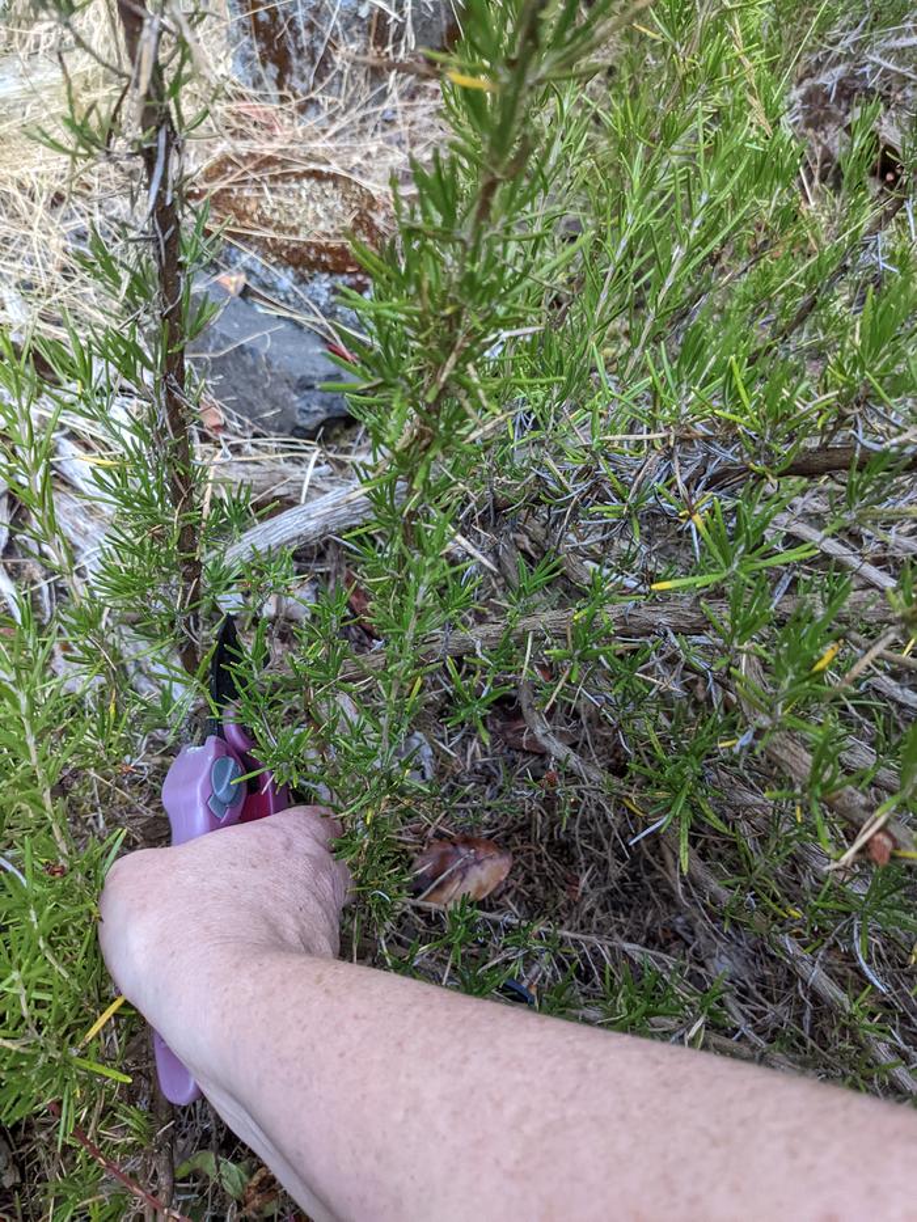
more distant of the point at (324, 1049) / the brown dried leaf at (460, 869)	the brown dried leaf at (460, 869)
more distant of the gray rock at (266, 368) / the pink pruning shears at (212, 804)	the gray rock
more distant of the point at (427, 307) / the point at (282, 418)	the point at (282, 418)
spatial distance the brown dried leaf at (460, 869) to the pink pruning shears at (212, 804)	12.3 centimetres
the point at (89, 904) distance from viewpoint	34.8 centimetres
